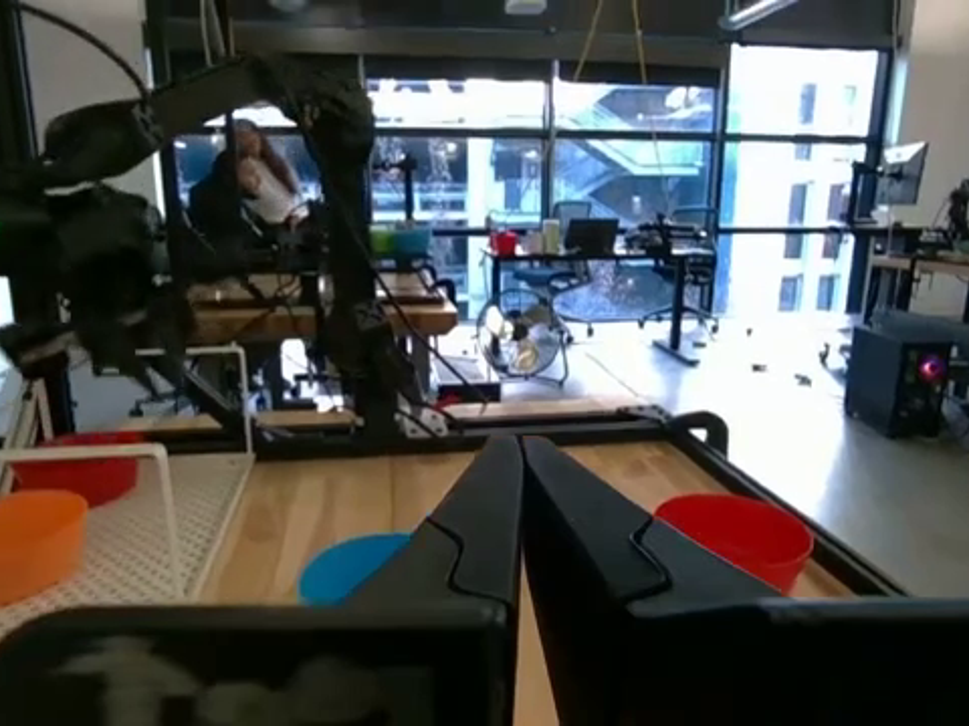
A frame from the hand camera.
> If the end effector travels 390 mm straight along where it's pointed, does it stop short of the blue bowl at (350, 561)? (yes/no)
no
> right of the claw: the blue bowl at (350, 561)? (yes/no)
no
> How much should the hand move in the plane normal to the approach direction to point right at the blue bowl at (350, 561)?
left by 100 mm / down by 255 mm
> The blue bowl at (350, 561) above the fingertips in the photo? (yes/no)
no
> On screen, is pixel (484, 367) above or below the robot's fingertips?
above
